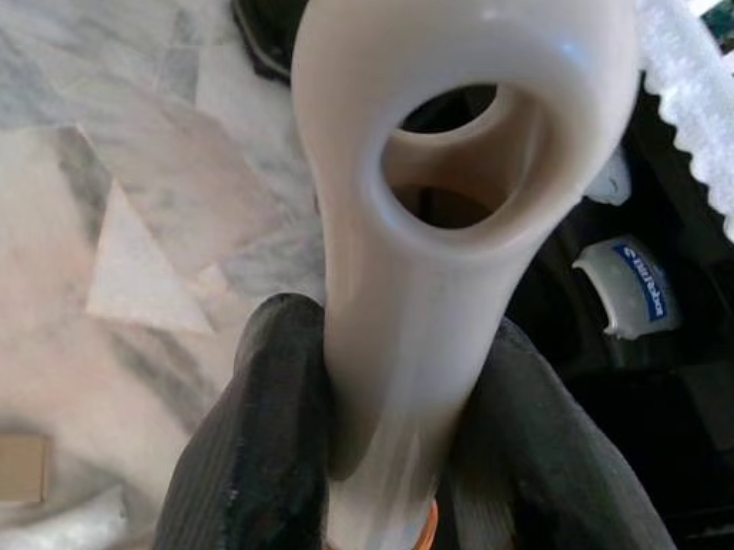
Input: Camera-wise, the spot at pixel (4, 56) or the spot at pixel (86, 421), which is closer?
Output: the spot at pixel (86, 421)
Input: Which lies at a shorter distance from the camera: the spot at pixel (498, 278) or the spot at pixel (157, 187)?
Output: the spot at pixel (498, 278)
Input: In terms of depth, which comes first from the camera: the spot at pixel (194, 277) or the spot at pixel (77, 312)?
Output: the spot at pixel (77, 312)
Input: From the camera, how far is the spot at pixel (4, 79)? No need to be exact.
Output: around 0.90 m
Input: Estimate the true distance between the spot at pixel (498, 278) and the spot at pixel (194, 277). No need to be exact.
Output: around 0.98 m
